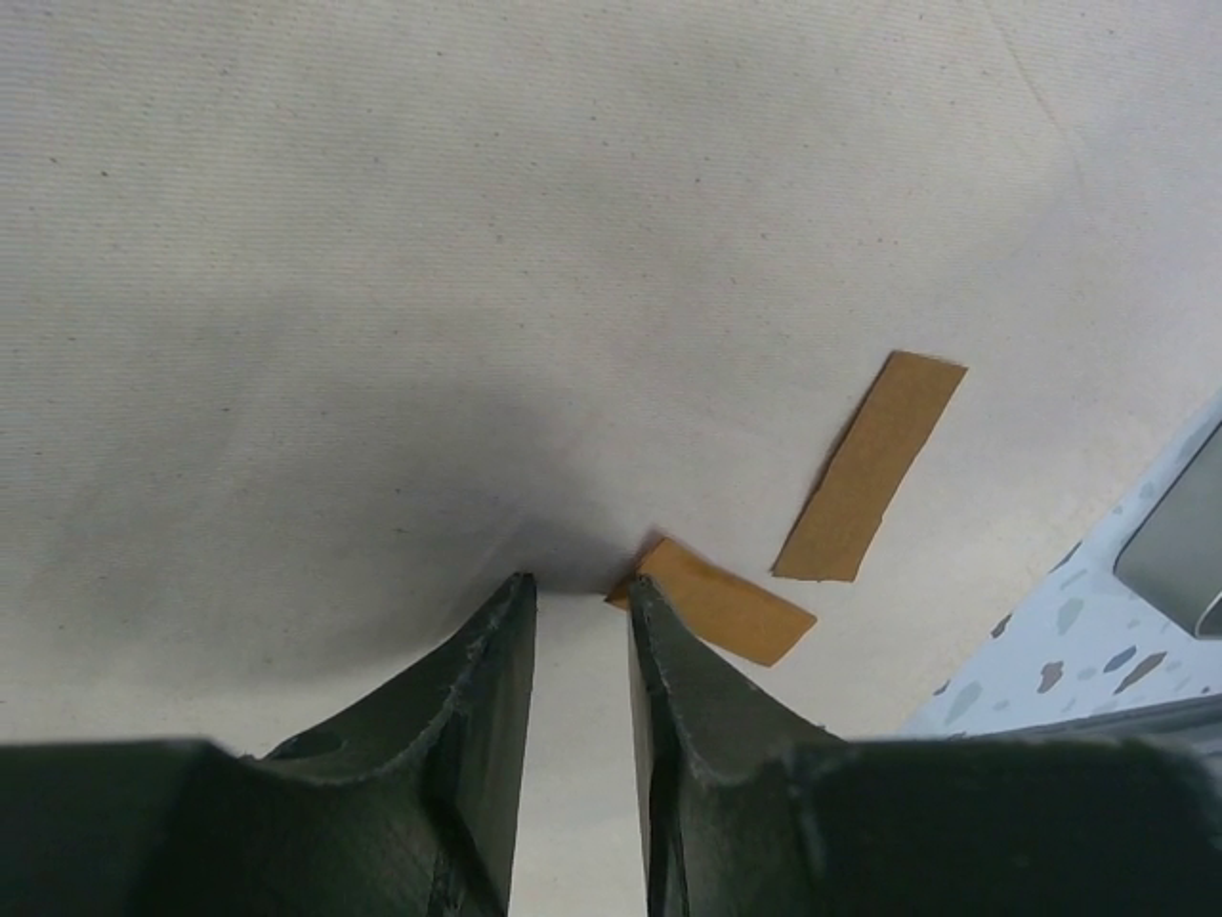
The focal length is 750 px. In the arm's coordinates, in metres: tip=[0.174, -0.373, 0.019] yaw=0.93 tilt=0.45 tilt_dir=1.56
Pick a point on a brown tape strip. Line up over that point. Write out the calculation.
Brown tape strip: pixel (913, 386)
Where the gripper would land: (576, 575)
Gap right in the image ≈ 0.076 m
Gap up in the image ≈ 0.029 m
Image right, in the arm's axes = (cos(yaw), sin(yaw)) = (cos(0.93), sin(0.93)) = (0.598, 0.802)
Image up, in the arm's axes = (-sin(yaw), cos(yaw)) = (-0.802, 0.598)
Move = gap right * image right + gap up * image up = 0.076 * (0.598, 0.802) + 0.029 * (-0.802, 0.598) = (0.022, 0.078) m
Goal = tip + move = (0.174, -0.373) + (0.022, 0.078) = (0.196, -0.295) m
Length of the move = sqrt(0.022^2 + 0.078^2) = 0.081 m
Already lined up (within 0.02 m)? 0.081 >= 0.02, so no
